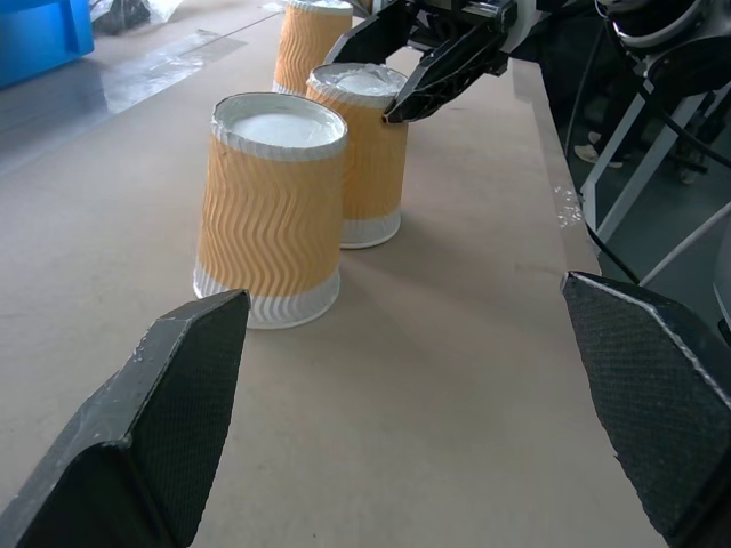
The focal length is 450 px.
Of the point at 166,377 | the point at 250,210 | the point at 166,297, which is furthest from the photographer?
the point at 166,297

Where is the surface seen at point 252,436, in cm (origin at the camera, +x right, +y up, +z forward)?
(-4.2, -6.0, 16.6)

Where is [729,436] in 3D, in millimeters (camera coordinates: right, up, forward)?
(47, -21, 58)

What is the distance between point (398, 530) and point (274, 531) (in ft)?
0.135

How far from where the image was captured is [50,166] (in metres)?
0.272

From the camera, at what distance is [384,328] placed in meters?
0.222

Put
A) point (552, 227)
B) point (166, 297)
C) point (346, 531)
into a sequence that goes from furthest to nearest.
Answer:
1. point (552, 227)
2. point (166, 297)
3. point (346, 531)

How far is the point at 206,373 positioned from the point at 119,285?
158 millimetres

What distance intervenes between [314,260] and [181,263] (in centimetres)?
7.8

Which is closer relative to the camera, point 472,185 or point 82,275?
point 82,275

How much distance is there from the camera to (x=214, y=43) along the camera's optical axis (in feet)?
1.612

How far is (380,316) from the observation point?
228 mm

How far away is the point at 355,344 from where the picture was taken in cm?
21.1

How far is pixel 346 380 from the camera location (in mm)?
194

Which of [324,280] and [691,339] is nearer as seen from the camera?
[691,339]

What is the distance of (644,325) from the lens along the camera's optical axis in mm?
74

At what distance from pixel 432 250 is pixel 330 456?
0.492ft

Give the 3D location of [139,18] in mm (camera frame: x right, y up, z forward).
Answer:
(-248, 284, 489)

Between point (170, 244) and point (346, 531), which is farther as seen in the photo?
point (170, 244)

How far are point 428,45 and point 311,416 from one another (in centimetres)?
24.5

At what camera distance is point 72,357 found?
17.6cm

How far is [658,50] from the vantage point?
33.7cm

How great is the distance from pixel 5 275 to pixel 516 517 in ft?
0.782
